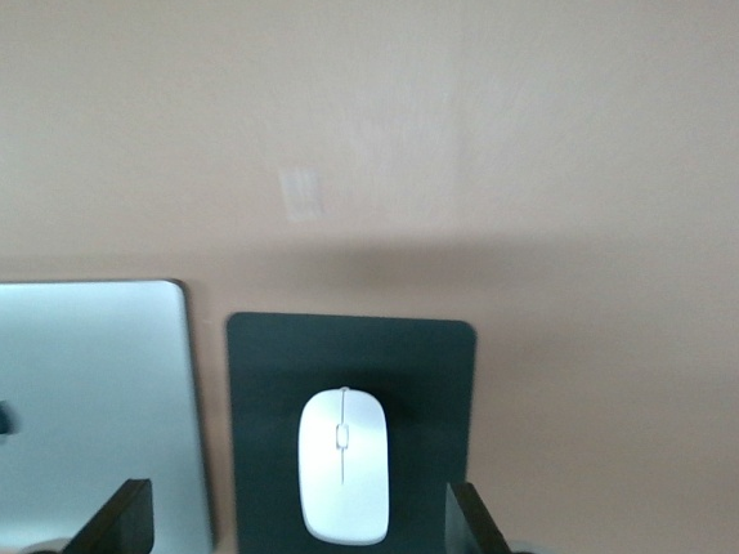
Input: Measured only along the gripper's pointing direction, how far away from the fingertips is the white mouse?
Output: 14.7 centimetres
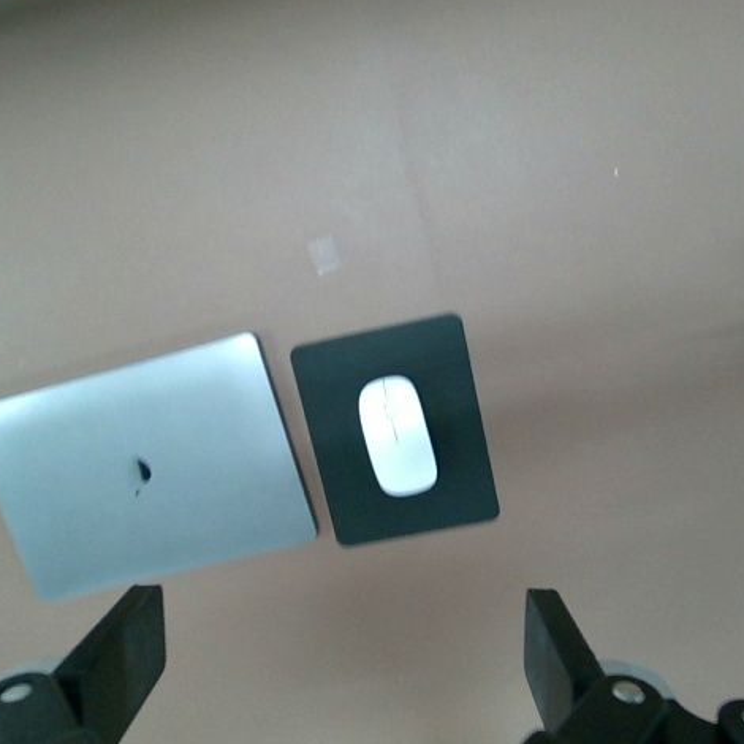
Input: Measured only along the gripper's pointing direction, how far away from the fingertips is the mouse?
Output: 39.3 centimetres
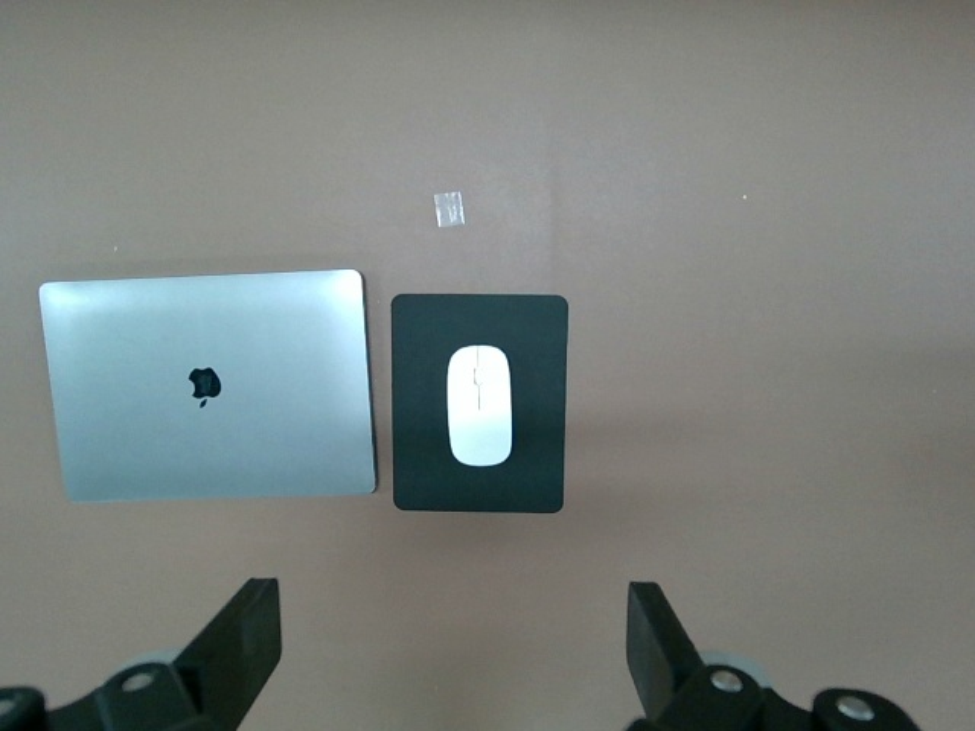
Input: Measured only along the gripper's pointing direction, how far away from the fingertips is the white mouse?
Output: 37.0 centimetres
